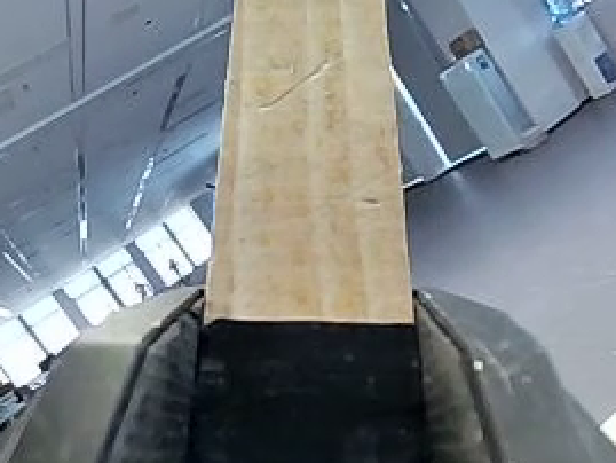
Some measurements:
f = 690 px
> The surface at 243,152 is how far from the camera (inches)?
roughly 4.1 inches
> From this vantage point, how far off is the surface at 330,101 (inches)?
roughly 4.1 inches
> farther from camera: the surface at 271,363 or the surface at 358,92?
the surface at 358,92
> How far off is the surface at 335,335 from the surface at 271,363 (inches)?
roughly 0.3 inches
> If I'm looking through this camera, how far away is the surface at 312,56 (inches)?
roughly 4.3 inches
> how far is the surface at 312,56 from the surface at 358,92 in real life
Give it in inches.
roughly 0.4 inches
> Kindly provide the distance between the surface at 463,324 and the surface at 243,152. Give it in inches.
roughly 1.7 inches
